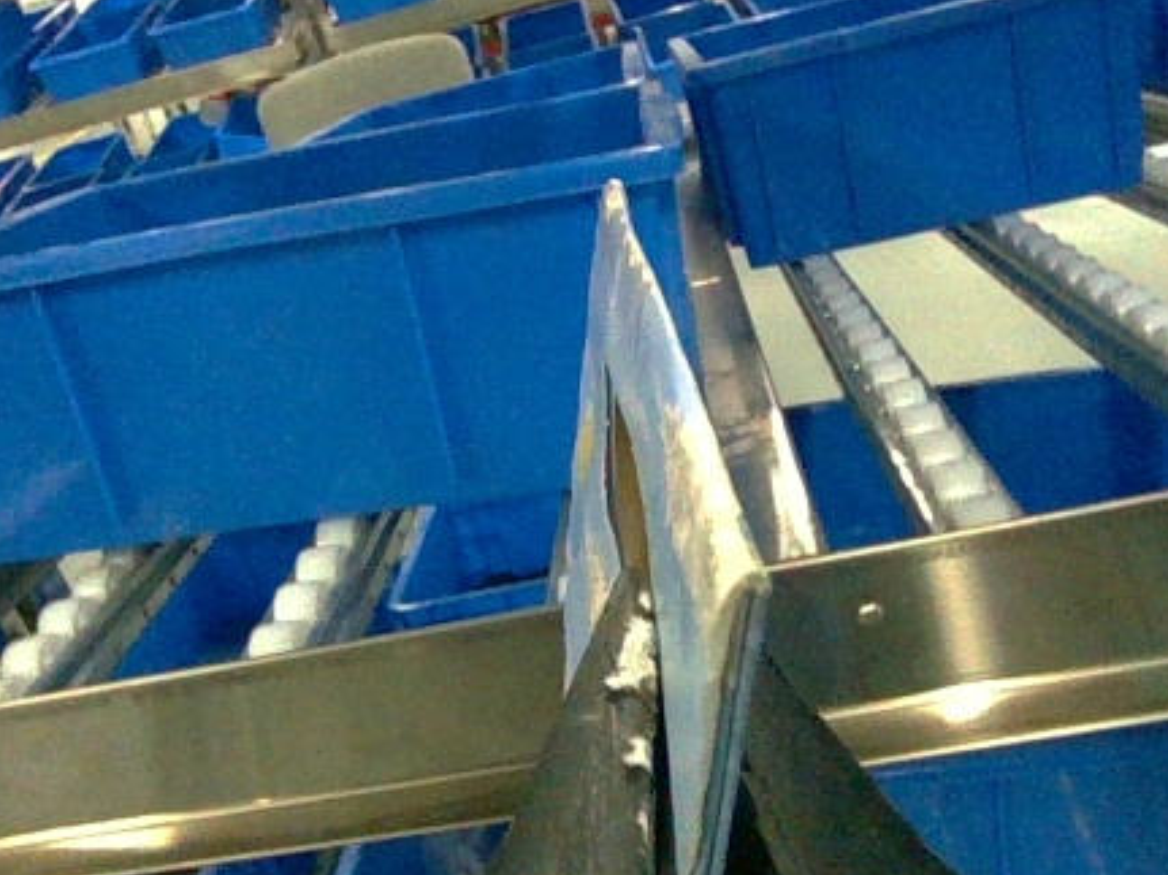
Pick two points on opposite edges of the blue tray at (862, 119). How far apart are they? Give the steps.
True size ≈ 33.8 cm
Opposite edges: (703, 155), (1134, 59)
Size in pixels = sqrt((1134 - 703)^2 + (155 - 59)^2) = 442 px
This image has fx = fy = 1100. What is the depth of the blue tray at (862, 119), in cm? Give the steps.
Depth = focal length * true size / size in pixels = 1100 * 33.8 / 442 = 84.1 cm
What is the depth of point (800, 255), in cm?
88.2
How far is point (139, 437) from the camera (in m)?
0.588
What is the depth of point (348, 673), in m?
0.454
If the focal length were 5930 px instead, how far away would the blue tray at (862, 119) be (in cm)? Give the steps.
Depth = focal length * true size / size in pixels = 5930 * 33.8 / 442 = 453.5 cm
